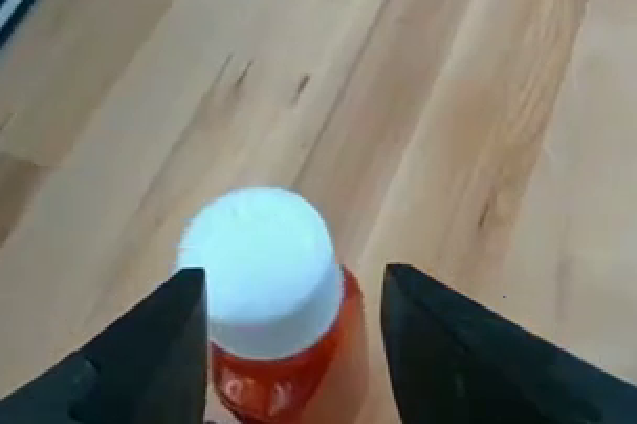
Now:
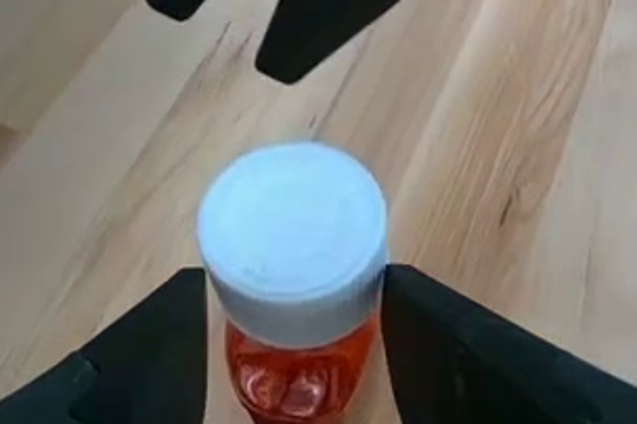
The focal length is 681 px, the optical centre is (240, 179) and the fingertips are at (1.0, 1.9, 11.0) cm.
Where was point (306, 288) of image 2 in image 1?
[275, 306]
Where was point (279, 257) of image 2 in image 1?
[254, 279]
